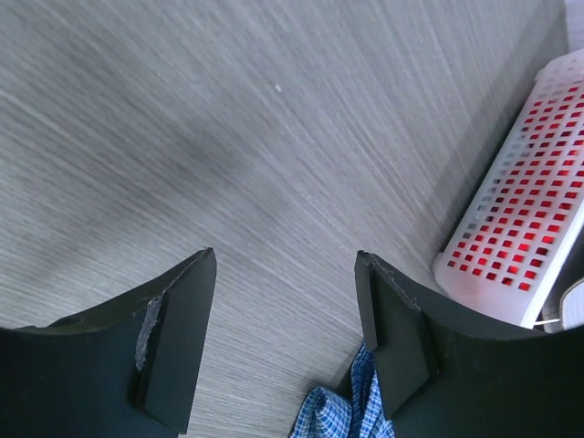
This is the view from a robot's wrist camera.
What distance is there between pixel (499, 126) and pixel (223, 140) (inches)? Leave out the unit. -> 12.3
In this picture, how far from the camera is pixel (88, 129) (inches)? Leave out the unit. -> 5.9
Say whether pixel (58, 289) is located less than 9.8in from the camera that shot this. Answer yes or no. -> Yes.
